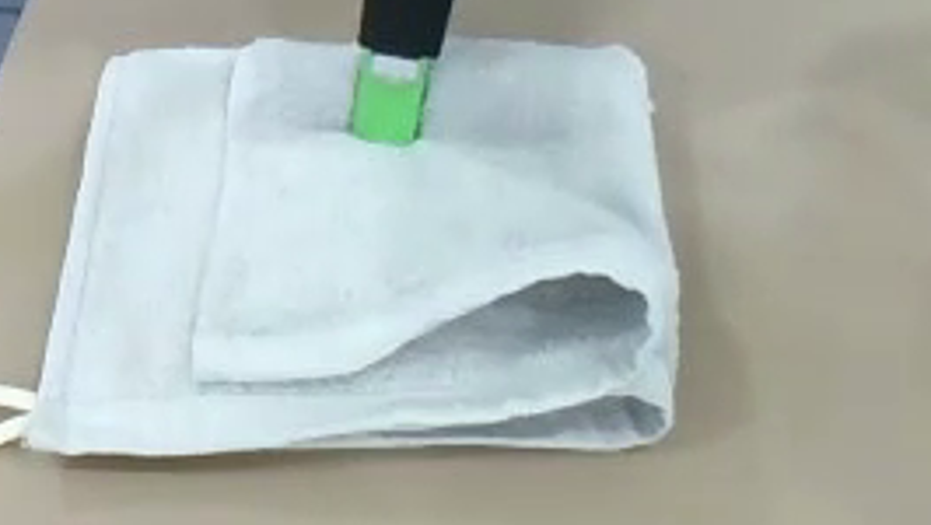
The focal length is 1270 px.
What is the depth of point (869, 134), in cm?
47.2
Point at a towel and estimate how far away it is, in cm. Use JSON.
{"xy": [285, 278], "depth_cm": 41.0}
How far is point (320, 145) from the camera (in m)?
0.44
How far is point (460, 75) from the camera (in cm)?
46.4
